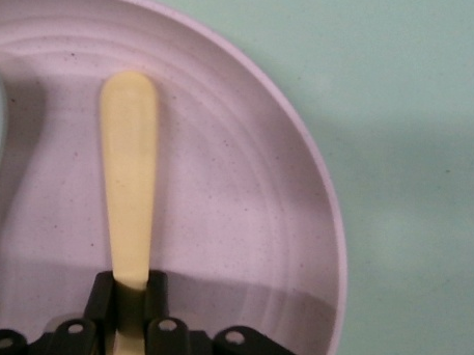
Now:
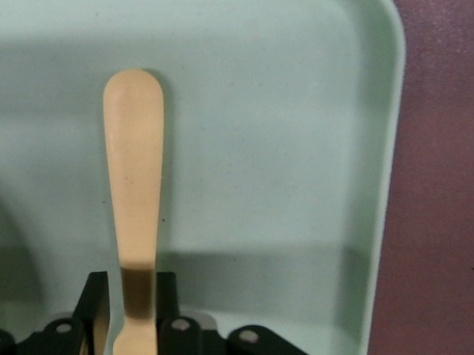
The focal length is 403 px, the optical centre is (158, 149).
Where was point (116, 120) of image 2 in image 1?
moved
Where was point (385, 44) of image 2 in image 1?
out of view
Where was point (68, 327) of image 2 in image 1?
on the gripper
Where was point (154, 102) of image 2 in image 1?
moved
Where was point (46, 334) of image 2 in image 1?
on the gripper
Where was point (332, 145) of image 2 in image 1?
out of view
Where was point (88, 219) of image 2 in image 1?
[429, 185]
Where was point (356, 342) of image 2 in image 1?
out of view
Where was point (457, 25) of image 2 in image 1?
out of view
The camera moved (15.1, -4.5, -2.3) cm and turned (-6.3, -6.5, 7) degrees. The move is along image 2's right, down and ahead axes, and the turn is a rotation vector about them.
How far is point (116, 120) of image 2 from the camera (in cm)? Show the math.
In image 1: it moved, so can't triangulate
Depth by eye ≈ 14.0 cm
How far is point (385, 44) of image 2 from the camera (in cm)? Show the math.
In image 1: out of view, so can't triangulate
Depth by eye ≈ 13.1 cm
